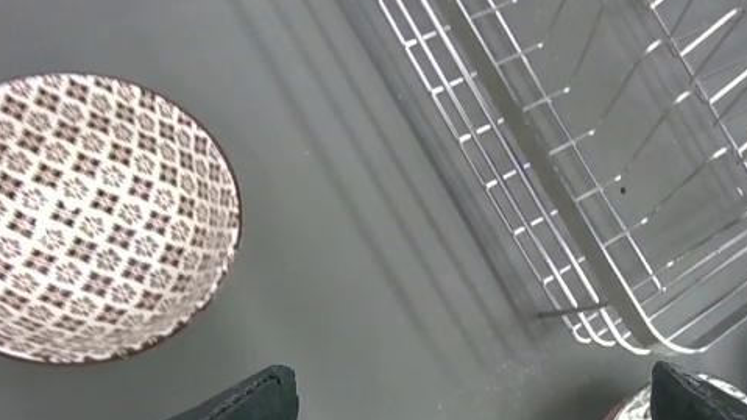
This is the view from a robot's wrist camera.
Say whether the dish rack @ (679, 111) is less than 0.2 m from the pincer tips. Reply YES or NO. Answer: NO
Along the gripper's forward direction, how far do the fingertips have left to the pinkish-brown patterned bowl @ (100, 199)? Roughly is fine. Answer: 13 cm
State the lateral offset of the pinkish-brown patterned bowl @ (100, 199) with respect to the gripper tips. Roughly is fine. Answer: left by 17 cm
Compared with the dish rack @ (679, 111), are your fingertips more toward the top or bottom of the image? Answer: bottom
